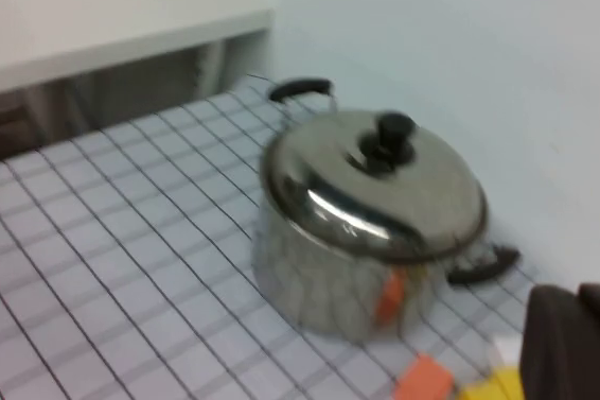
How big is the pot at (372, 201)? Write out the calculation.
Physical size ≈ 22.0 cm
Opposite edges: (353, 341), (383, 112)
Size in pixels = √((383 - 353)² + (341 - 112)²) = 231 px
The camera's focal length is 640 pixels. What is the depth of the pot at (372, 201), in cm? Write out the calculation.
Distance = focal length · physical size / size in pixels = 640 · 22.0 / 231 = 61.0 cm
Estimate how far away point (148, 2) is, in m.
0.950
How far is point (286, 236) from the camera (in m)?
0.582
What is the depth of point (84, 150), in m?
0.742
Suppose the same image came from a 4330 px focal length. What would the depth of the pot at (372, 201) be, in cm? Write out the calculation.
Distance = focal length · physical size / size in pixels = 4330 · 22.0 / 231 = 412.4 cm
